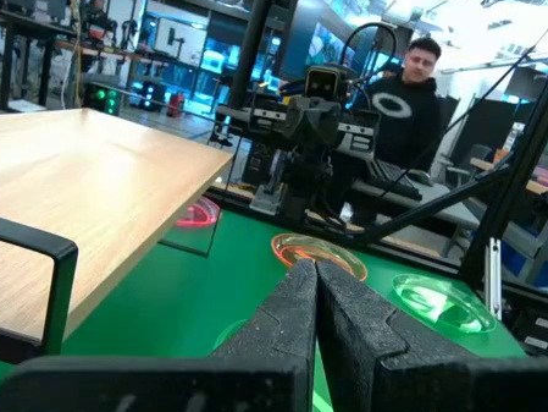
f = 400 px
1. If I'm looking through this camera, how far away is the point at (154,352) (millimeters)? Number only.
346
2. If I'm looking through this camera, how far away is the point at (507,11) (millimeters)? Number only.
4370
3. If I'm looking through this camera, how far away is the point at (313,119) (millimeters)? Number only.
531
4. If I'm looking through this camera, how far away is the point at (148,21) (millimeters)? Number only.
4700
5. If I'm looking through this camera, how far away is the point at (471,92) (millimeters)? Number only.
4855
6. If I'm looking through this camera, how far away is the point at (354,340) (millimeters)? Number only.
67
